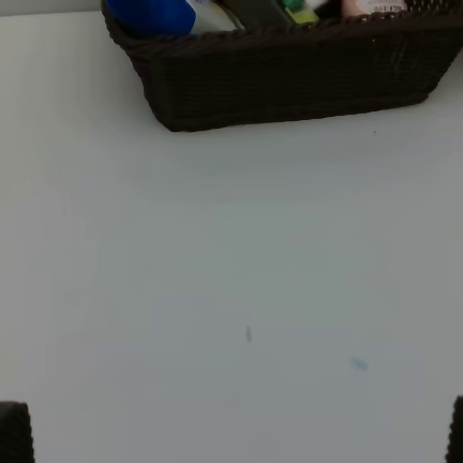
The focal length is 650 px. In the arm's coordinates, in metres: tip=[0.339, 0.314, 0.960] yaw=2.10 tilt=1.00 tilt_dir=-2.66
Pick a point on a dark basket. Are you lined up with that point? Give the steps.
Dark basket: pixel (293, 80)
Spot straight below the gripper: below the picture
Offset right in the picture: about 0.070 m
Offset up in the picture: about 0.356 m
Picture right, in the arm's axes = (cos(yaw), sin(yaw)) = (cos(2.10), sin(2.10)) = (-0.505, 0.863)
Picture up, in the arm's axes = (-sin(yaw), cos(yaw)) = (-0.863, -0.505)
Move = offset right * picture right + offset up * picture up = 0.070 * (-0.505, 0.863) + 0.356 * (-0.863, -0.505) = (-0.343, -0.119) m
Goal = tip + move = (0.339, 0.314) + (-0.343, -0.119) = (-0.004, 0.195) m
Length of the move = sqrt((-0.343)^2 + (-0.119)^2) = 0.363 m
Lined up (within 0.02 m)? 0.363 >= 0.02, so no
